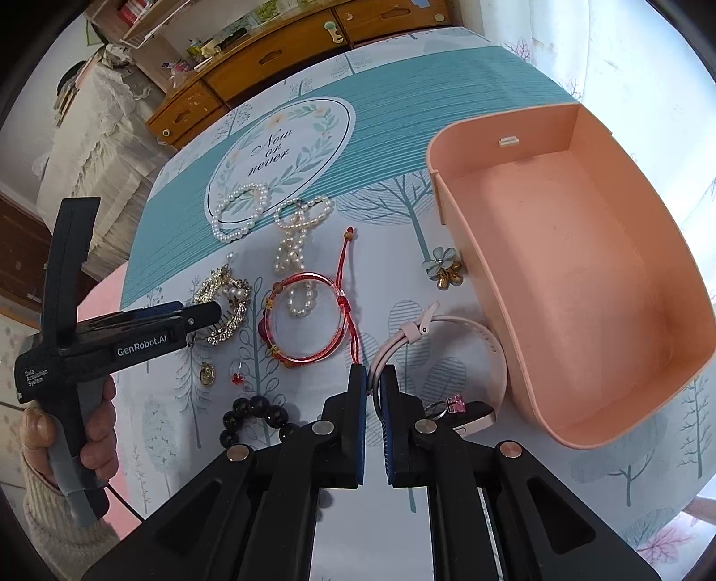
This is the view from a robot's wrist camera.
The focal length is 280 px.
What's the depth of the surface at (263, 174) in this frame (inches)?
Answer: 9.7 in.
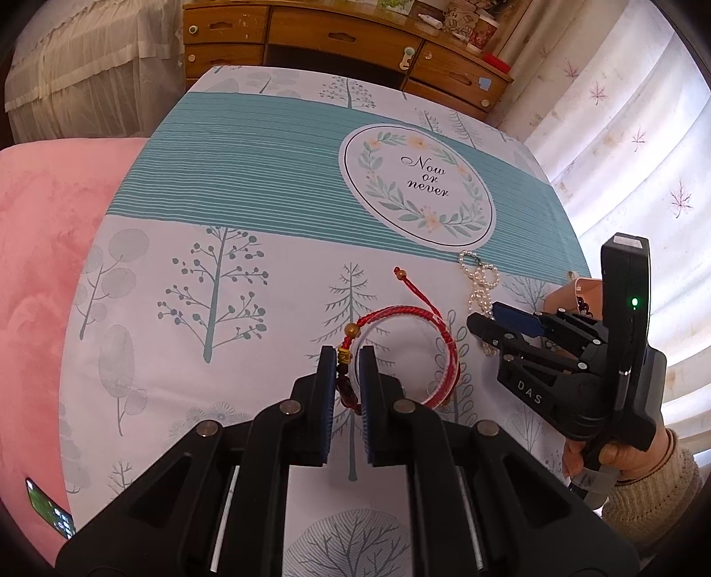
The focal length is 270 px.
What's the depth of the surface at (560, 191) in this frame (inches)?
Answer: 19.5 in.
